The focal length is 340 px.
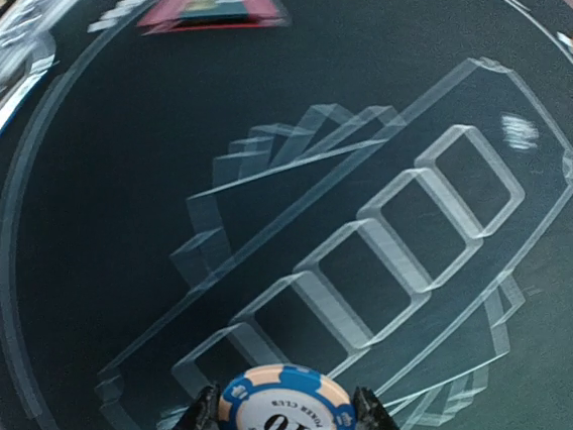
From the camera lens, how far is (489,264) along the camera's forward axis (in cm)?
13.6

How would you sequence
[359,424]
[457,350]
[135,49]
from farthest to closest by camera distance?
[135,49]
[457,350]
[359,424]

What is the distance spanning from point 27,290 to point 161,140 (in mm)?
111

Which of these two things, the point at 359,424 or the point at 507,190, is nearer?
the point at 359,424

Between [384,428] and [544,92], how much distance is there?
188 mm

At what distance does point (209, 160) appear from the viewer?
147 mm

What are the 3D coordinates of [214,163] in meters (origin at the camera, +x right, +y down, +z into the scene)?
(-0.032, -0.023, 0.147)

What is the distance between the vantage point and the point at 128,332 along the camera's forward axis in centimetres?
13.9

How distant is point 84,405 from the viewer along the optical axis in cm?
13.6

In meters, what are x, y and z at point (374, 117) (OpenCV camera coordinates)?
(0.040, -0.044, 0.146)

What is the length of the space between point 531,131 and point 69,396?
0.28 metres

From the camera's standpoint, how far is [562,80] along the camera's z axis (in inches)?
5.72

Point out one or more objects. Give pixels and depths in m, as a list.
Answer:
- blue-edged chip (287,421): 0.078 m
- black mat (104,230): 0.145 m

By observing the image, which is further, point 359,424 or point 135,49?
point 135,49

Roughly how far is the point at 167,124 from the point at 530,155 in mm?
180

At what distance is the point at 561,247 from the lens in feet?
0.44

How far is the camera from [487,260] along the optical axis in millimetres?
136

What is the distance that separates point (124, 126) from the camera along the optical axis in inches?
5.94
